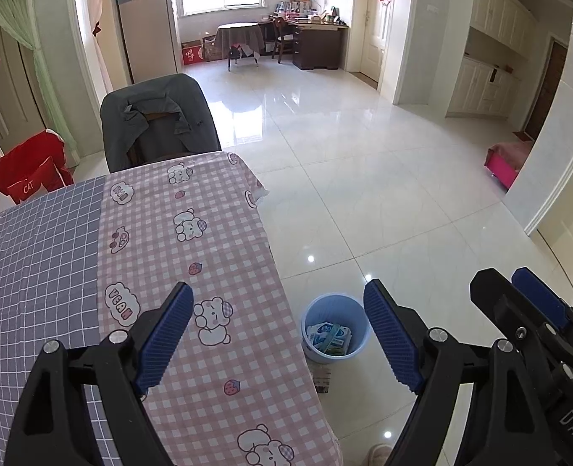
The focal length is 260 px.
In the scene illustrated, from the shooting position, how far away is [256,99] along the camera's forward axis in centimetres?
250.3

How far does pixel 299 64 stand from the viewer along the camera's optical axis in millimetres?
3273

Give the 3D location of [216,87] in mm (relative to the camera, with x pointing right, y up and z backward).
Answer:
(-864, 1795, -2773)

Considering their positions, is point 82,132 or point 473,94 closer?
point 82,132

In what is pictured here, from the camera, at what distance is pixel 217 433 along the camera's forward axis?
26.7 centimetres

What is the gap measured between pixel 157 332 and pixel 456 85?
11.397 ft

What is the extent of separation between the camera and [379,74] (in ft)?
9.919

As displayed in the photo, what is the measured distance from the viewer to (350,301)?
901mm

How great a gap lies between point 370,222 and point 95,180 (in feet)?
4.455

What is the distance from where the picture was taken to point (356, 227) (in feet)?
4.695

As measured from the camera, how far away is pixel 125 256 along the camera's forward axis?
1.428 ft

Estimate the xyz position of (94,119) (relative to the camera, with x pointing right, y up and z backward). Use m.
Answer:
(-1.700, 0.977, -1.657)

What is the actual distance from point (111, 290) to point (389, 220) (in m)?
1.443

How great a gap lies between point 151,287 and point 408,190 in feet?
5.538

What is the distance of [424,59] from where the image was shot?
2.204 meters

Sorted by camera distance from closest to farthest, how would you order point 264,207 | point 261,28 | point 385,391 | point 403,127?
point 385,391 < point 264,207 < point 403,127 < point 261,28

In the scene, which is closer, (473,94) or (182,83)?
(182,83)

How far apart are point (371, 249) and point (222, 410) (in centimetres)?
119.2

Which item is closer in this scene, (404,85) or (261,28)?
(404,85)

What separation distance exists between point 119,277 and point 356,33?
4086 mm

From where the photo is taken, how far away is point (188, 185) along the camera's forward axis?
56.0cm

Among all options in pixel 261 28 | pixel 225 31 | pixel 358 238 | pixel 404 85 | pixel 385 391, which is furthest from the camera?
pixel 261 28

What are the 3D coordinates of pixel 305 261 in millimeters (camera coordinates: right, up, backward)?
(96, -141, -1292)
